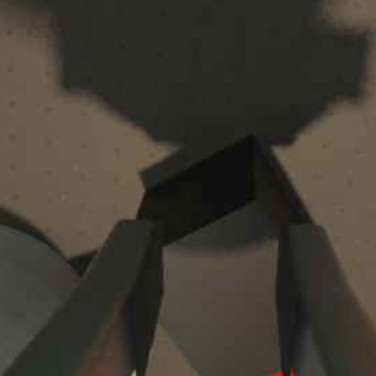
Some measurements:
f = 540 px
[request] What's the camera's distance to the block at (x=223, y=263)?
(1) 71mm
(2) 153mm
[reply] (2) 153mm
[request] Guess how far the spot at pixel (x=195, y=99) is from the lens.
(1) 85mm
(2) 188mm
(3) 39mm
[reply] (2) 188mm
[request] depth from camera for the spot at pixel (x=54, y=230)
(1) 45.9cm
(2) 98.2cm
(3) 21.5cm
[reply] (3) 21.5cm
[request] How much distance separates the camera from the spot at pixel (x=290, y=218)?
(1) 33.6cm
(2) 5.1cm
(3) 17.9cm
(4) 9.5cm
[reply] (3) 17.9cm
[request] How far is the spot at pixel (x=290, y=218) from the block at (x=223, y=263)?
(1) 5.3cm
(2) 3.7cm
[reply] (2) 3.7cm
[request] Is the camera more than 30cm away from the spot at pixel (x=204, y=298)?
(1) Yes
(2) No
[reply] (2) No
